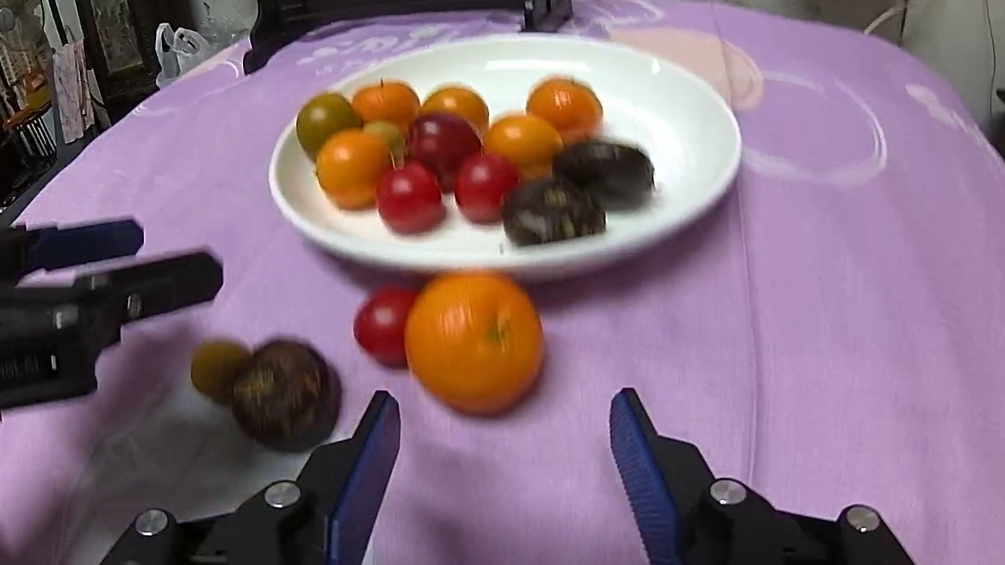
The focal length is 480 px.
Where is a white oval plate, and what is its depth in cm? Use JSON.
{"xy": [687, 112], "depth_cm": 26.0}
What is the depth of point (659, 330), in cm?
17.9
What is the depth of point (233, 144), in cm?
32.2
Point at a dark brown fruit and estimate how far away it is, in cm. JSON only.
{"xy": [284, 392], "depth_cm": 14.4}
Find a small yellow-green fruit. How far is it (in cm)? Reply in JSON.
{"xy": [218, 367], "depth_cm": 15.8}
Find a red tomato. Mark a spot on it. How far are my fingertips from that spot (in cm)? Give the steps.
Where the fingertips would meet: pixel (512, 412), depth ≈ 12.9 cm
Red tomato: pixel (382, 326), depth ≈ 16.6 cm
Ahead = object depth - fingertip depth = 16.6 - 12.9 = 3.7 cm
Right of the fingertips ≈ -4.6 cm
Down from the fingertips ≈ -2.0 cm
Straight-line distance = √(ahead² + right² + down²) = √(3.7² + (-4.6)² + (-2.0)²) = 6.2 cm
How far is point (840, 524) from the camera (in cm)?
6.2
